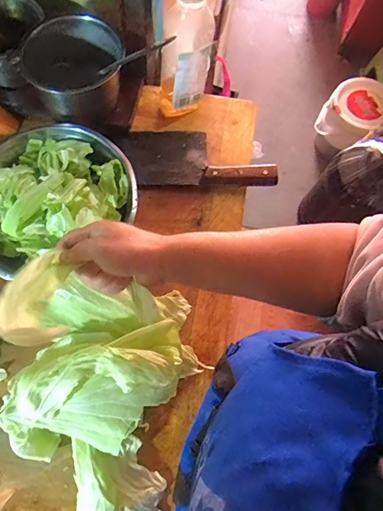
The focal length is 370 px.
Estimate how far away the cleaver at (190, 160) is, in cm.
58.8
